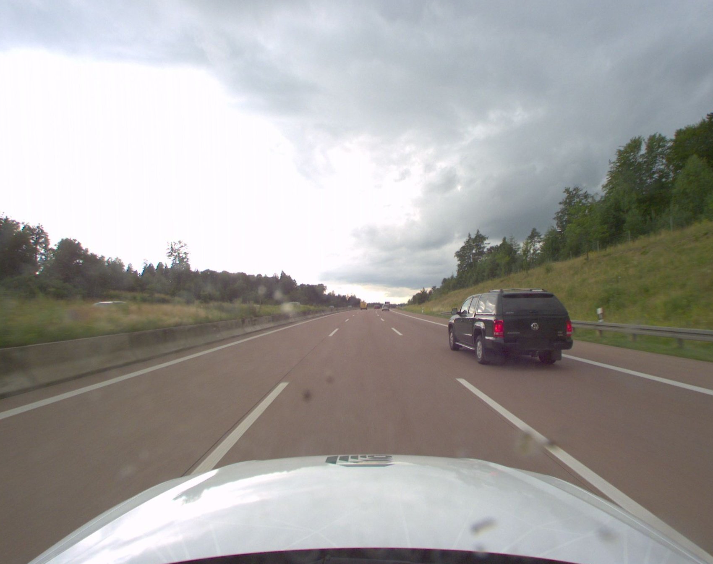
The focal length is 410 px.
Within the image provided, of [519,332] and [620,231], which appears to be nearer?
[519,332]

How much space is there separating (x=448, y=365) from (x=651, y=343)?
25.6 ft

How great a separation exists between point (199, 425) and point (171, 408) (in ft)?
3.79

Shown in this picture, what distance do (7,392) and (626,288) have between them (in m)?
28.8

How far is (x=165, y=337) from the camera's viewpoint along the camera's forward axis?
13.0 meters

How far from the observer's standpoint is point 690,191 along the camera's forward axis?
4823 centimetres

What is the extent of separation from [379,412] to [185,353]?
9.53 metres

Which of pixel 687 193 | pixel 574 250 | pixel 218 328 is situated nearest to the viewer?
pixel 218 328

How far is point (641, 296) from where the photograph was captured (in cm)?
2250

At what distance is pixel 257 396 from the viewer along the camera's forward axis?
6728mm

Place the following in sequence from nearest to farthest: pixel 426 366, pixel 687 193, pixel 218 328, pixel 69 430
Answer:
pixel 69 430 < pixel 426 366 < pixel 218 328 < pixel 687 193

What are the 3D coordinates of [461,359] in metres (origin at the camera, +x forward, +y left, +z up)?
(10.92, -2.82, -2.07)

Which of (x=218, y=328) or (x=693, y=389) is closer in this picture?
(x=693, y=389)

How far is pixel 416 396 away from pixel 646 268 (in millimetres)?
26676

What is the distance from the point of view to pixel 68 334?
888 cm

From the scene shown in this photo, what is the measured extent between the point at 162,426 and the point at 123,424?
51cm

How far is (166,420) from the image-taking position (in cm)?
539

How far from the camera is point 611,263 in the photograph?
3280 centimetres

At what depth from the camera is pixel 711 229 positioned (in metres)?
26.8

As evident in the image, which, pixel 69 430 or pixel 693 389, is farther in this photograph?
pixel 693 389

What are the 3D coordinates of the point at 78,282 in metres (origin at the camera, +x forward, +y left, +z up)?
(60.05, 41.30, -0.13)

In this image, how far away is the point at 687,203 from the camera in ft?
154

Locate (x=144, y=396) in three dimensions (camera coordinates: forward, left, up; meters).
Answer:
(6.81, 3.61, -1.93)
